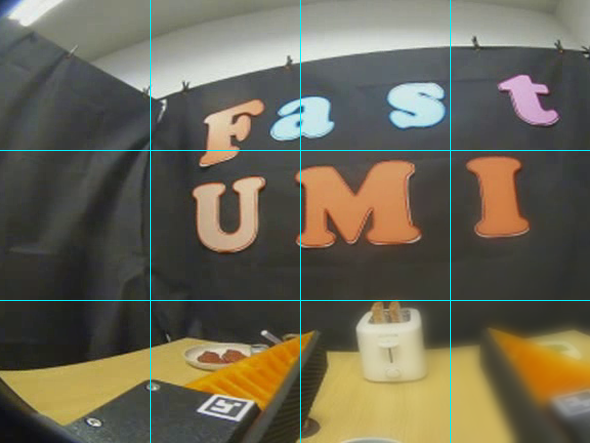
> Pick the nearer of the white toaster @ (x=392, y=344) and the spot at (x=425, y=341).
the white toaster @ (x=392, y=344)
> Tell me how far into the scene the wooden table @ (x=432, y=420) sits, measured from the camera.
about 40.4 cm
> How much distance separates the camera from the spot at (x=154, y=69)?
about 164.5 cm
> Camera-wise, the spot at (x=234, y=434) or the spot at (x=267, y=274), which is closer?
the spot at (x=234, y=434)
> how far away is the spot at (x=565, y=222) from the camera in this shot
about 68.9 cm
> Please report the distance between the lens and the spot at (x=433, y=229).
about 86.4 cm
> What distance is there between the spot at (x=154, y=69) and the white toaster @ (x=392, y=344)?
about 194.3 cm
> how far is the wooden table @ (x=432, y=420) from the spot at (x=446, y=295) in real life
about 49.6 cm
